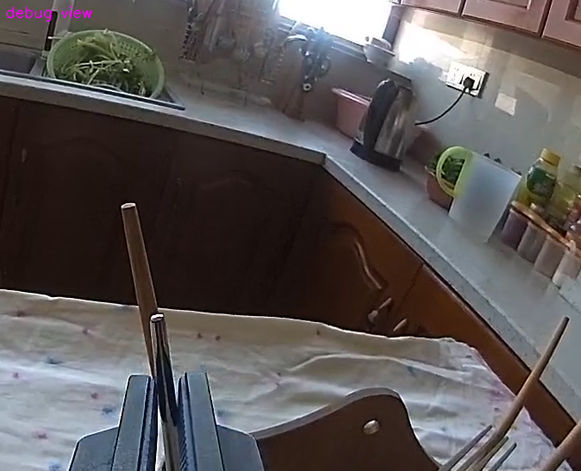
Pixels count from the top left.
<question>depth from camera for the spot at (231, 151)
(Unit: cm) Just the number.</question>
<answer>120</answer>
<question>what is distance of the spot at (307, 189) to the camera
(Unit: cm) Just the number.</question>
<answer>131</answer>
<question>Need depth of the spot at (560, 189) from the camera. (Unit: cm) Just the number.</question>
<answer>123</answer>
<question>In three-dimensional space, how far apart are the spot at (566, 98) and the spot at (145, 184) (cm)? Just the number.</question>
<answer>113</answer>
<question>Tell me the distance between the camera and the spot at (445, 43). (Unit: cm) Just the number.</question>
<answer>176</answer>
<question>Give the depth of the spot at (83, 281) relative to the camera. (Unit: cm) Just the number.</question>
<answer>121</answer>
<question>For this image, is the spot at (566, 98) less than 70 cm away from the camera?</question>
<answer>No.</answer>
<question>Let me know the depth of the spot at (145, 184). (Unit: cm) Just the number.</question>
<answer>116</answer>
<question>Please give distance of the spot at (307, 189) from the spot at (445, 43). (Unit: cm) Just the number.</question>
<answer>89</answer>
